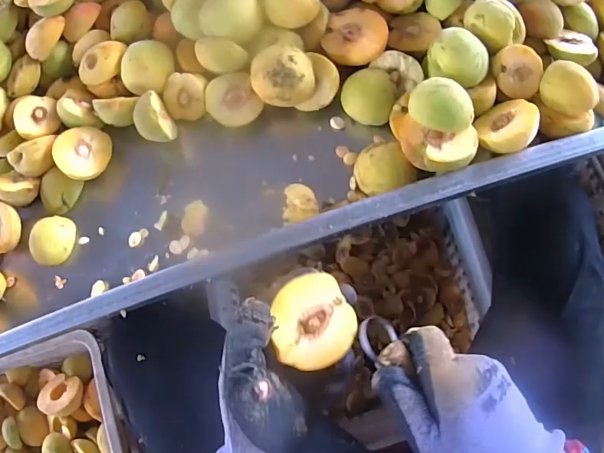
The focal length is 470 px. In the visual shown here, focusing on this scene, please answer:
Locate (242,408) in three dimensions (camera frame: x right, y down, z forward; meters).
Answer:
(-0.037, 0.115, 0.282)

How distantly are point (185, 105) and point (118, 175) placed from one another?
11.3 centimetres

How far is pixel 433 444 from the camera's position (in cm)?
25.6

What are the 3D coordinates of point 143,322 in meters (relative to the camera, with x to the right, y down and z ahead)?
(-0.165, 0.098, 0.464)

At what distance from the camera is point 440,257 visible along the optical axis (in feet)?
2.219

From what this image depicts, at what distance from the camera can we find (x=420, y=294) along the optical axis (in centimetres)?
65.0

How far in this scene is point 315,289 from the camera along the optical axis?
32.7 centimetres

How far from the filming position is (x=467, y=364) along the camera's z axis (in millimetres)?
269

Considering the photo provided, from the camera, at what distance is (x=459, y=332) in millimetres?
638

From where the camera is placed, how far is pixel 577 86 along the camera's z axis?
394 millimetres

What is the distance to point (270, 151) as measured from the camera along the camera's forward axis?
508mm

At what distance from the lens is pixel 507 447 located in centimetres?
24.5

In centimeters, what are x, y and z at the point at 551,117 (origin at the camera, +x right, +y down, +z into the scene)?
(25.0, -11.7, 41.7)
